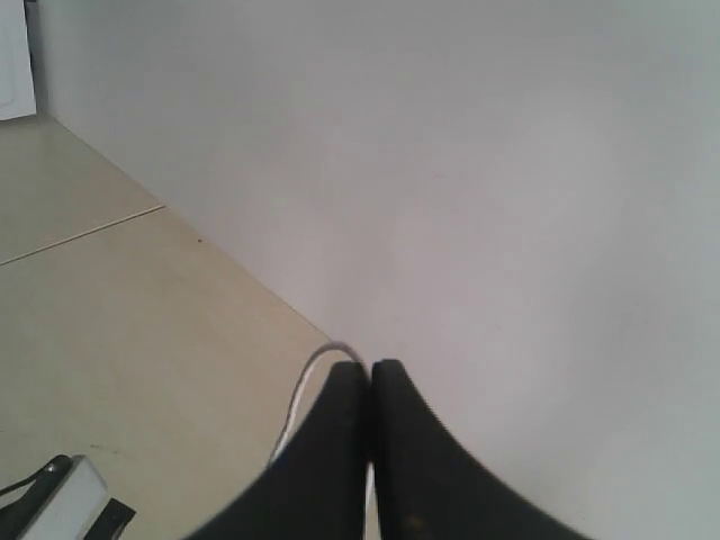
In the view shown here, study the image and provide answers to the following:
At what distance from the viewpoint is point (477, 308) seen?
66.9 cm

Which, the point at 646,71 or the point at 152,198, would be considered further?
the point at 152,198

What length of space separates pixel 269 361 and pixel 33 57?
0.81 m

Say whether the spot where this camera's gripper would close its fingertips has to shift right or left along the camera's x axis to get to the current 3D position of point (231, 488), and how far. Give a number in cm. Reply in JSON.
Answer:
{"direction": "left", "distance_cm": 15.5}

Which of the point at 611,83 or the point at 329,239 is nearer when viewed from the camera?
the point at 611,83

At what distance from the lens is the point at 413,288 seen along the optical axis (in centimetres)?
72.3

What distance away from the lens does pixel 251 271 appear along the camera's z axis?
0.95 meters

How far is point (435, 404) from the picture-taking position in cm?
78.2

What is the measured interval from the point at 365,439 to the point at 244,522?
43mm

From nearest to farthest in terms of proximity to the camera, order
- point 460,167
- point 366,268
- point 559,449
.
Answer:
point 460,167, point 559,449, point 366,268

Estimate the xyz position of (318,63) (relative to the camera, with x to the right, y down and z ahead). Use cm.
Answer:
(-4.8, -22.5, 67.9)

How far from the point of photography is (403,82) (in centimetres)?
61.2

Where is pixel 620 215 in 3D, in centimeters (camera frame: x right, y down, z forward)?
(24.5, -3.0, 52.2)

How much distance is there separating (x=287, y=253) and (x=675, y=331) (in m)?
0.54

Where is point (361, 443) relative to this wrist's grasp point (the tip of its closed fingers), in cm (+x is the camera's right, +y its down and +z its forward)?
(-0.1, 0.1, -2.1)

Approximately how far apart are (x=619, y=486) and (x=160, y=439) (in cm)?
54.9

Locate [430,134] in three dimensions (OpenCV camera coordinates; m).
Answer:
(0.080, -0.126, 0.616)

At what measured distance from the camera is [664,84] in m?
0.46

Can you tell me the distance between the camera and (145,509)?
24.90 inches

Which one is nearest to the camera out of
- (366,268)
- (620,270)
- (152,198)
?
(620,270)

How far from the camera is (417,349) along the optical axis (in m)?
0.76

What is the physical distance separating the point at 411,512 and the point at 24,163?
118.3 centimetres

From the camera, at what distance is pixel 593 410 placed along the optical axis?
24.47 inches

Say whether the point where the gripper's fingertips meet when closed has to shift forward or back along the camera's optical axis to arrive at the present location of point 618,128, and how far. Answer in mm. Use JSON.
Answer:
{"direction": "forward", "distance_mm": 374}

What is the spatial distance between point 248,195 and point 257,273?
0.14 meters

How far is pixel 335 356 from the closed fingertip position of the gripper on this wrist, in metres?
0.76

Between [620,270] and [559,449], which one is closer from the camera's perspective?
[620,270]
